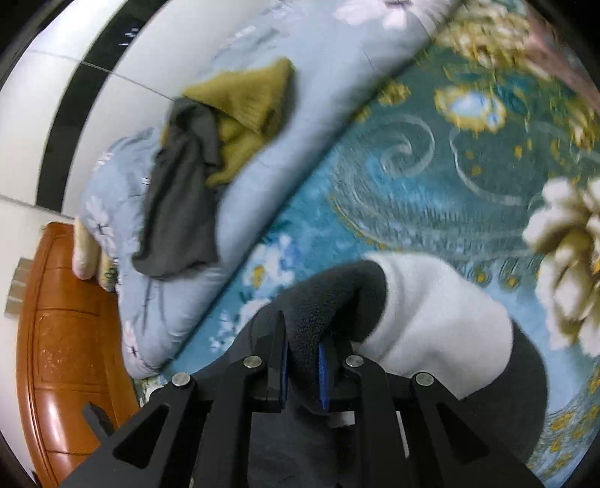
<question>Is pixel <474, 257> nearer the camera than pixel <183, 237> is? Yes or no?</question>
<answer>yes</answer>
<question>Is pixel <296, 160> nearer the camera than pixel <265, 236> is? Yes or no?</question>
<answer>yes</answer>
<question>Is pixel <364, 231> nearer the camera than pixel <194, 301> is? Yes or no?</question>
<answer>yes</answer>
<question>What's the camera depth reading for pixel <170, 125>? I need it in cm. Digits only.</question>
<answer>33.4</answer>
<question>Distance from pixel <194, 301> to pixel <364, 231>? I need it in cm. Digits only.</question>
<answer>28.1</answer>
